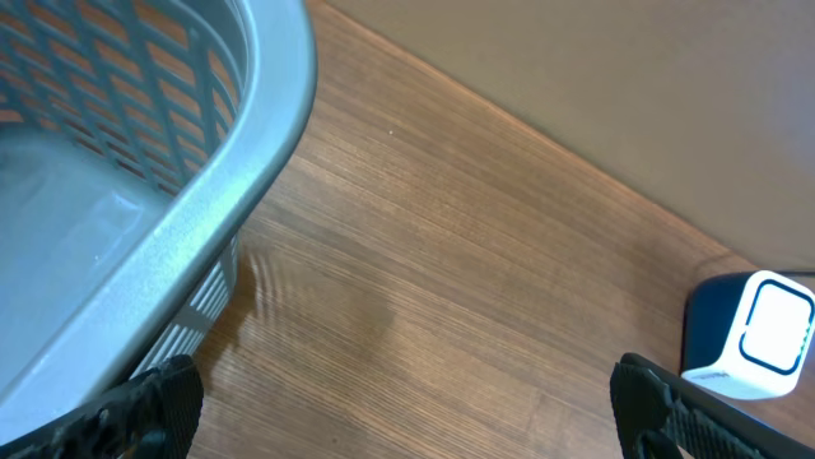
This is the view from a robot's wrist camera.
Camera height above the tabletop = 38.4 cm.
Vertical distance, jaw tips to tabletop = 28.6 cm.
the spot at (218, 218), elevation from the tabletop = 28.3 cm.
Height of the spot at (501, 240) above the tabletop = 0.0 cm.
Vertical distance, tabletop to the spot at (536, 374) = 0.0 cm.
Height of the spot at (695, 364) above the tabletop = 2.4 cm.
